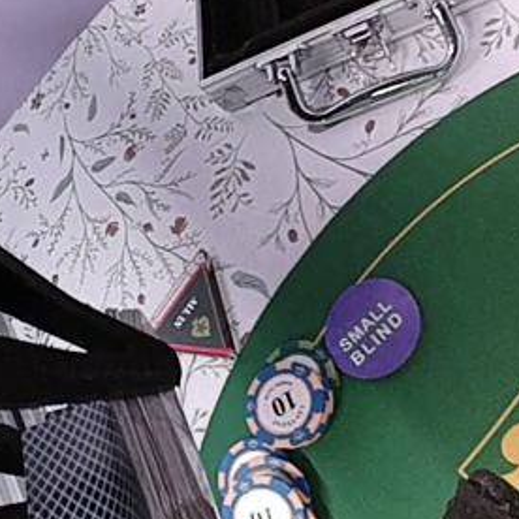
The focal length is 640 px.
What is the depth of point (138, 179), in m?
0.429
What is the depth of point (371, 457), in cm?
25.3
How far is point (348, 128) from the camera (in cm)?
33.9
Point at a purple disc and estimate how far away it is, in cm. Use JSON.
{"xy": [375, 328], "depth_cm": 27.5}
